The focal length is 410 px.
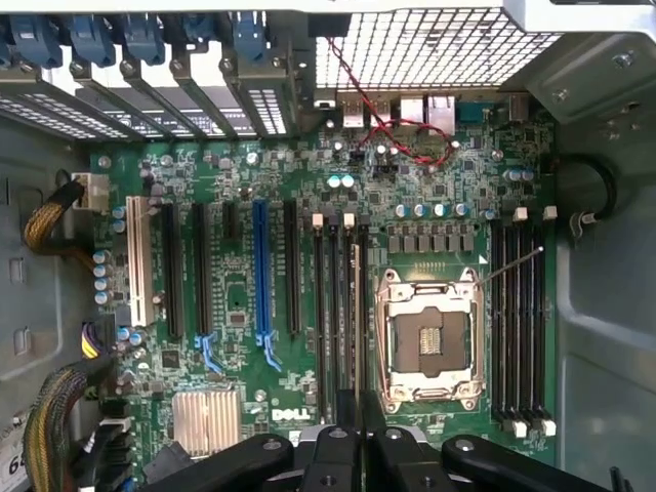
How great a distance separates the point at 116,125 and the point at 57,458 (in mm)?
183

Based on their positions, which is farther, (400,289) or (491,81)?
(400,289)

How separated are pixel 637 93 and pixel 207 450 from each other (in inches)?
12.72

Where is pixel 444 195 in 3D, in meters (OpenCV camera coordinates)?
(0.082, -0.039, 0.283)

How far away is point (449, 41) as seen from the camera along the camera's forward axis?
17.5 centimetres

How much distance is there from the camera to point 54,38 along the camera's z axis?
15.4 centimetres

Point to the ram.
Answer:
[357, 309]

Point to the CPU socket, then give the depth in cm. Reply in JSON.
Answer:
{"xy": [427, 343], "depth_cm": 28.5}

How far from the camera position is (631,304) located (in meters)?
0.222

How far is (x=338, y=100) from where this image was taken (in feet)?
0.842

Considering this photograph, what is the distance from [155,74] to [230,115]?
57mm

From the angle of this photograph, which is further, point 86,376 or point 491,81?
point 491,81

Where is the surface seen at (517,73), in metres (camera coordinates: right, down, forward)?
(0.105, -0.099, 0.222)

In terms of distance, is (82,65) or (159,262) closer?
(82,65)

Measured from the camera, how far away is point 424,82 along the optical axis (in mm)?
234

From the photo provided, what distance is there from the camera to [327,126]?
27.1 centimetres

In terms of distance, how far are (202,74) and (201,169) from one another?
0.364ft

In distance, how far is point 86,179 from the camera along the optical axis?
25.1cm

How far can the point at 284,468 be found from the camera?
89 mm
